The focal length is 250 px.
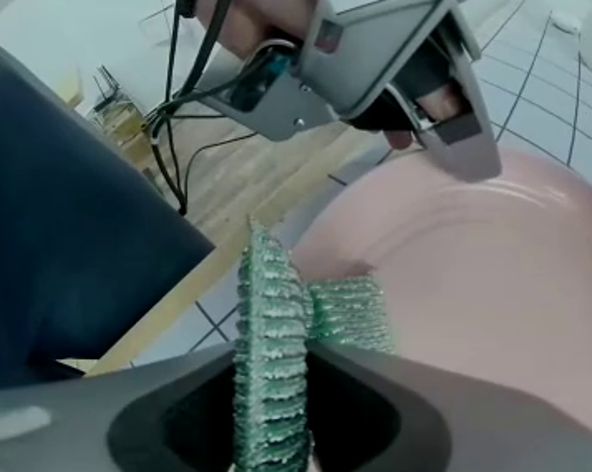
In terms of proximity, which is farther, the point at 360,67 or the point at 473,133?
the point at 473,133

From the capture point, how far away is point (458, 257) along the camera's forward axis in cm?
13.5

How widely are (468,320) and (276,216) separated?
0.456 feet

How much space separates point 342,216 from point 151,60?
201.0 cm

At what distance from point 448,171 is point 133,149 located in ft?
5.984

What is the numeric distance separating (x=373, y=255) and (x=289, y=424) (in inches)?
3.83

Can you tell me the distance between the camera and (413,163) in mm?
141

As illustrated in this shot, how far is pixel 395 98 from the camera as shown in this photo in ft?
0.315

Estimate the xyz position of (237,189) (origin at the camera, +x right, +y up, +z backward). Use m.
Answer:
(-0.281, 0.224, -1.179)

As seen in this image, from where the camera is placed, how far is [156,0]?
110.4 centimetres

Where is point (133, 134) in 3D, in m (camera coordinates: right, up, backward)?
(-1.096, 0.678, -1.421)

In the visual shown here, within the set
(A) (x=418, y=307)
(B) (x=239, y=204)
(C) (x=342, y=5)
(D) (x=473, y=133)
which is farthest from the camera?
(B) (x=239, y=204)

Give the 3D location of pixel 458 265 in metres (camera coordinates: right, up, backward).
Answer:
(0.095, -0.018, -0.133)

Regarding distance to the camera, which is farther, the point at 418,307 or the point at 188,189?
the point at 188,189

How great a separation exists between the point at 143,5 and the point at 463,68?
203.4 cm

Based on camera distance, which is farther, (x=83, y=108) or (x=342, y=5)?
(x=83, y=108)

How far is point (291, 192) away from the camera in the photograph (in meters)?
0.188

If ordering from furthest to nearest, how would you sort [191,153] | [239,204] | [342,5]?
[191,153] > [239,204] > [342,5]

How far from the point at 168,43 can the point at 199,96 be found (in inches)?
78.12

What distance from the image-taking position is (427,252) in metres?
0.139

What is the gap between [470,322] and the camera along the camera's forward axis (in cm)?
12.1

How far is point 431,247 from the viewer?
139mm

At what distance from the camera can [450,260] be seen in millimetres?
135
